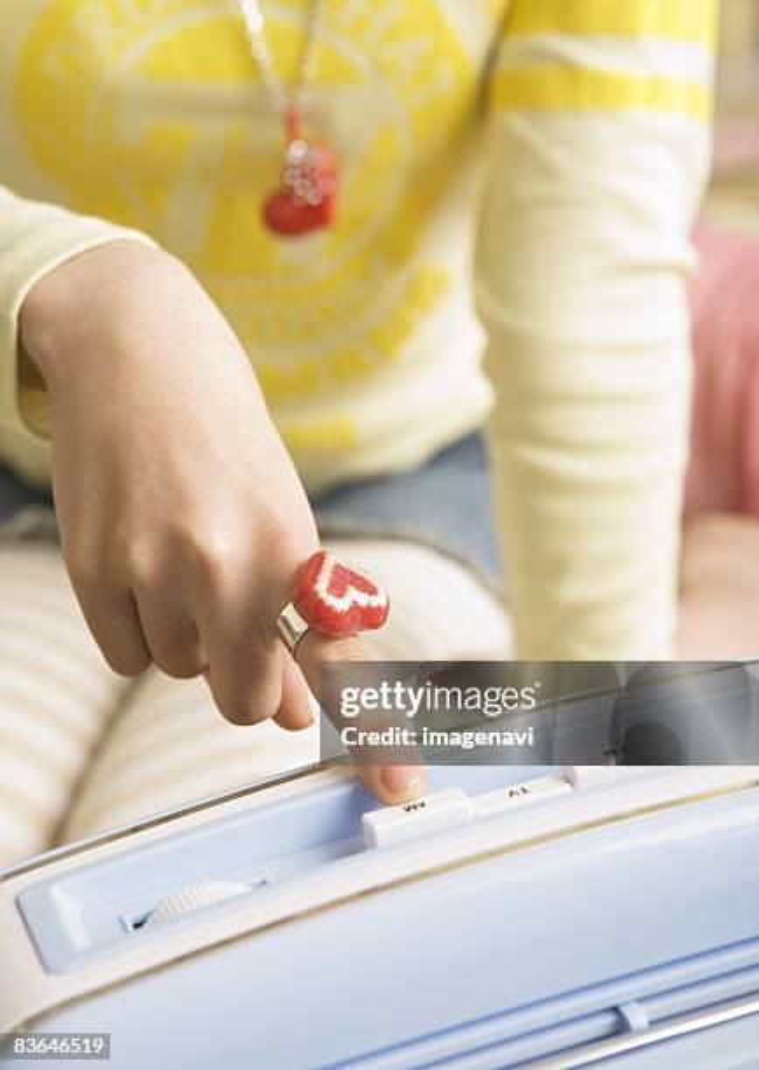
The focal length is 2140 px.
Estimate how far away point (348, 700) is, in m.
0.444
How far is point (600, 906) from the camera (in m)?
0.423
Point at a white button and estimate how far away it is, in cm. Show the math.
Position in the image: (417, 819)
Endpoints: (364, 833), (471, 803)
Size in the image = √((471 − 364)² + (833 − 803)²) = 111 px
Actual size ≈ 2.2 cm
Distance from the camera = focal length × actual size / size in the image = 2140 × 2.2 / 111 = 42.4 cm
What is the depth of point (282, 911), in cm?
41.3
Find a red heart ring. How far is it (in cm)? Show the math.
Position in the image: (338, 597)
Endpoints: (298, 577), (385, 619)
Size in the image = √((385 − 298)² + (619 − 577)²) = 97 px
Actual size ≈ 2.0 cm
Distance from the camera = focal length × actual size / size in the image = 2140 × 2.0 / 97 = 44.1 cm
